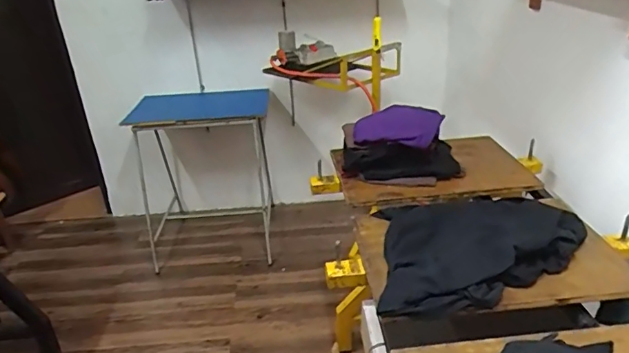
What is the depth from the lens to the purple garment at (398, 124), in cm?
156.9
